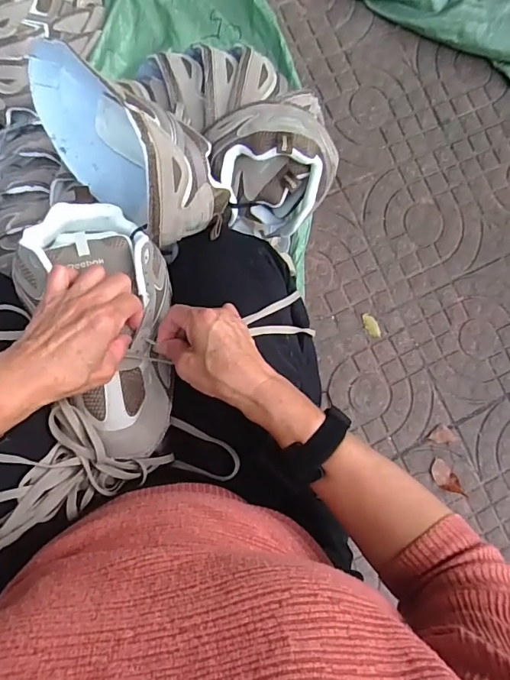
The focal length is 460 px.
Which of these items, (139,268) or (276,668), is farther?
(139,268)

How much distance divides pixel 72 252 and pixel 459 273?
2.376ft

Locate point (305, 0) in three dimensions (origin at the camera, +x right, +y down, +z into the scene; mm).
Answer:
(94, -626, 847)

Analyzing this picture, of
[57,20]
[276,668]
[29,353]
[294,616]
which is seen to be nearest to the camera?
[276,668]

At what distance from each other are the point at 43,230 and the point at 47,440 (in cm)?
20.5

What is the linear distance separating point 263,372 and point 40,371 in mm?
176

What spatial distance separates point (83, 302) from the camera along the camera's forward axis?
384mm

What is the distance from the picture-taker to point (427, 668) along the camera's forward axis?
20.6 cm

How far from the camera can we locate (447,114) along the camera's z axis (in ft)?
2.891

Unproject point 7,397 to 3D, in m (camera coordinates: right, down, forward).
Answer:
(-0.181, 0.042, 0.336)

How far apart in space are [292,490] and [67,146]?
44.9 centimetres

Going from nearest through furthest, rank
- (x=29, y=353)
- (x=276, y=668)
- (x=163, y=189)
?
(x=276, y=668), (x=29, y=353), (x=163, y=189)

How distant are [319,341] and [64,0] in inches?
26.17

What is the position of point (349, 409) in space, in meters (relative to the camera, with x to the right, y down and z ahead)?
(0.174, 0.129, 0.845)

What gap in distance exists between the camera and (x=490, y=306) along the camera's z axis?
0.893 meters

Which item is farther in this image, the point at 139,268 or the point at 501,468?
the point at 501,468

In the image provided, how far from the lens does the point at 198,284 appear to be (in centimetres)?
54.3

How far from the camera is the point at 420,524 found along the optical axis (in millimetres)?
341

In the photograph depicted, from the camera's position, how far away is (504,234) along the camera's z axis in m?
0.893

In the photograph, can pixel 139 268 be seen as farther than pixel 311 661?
Yes

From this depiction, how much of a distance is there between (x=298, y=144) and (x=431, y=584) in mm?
392

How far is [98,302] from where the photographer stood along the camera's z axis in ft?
1.268

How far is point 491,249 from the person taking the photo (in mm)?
891
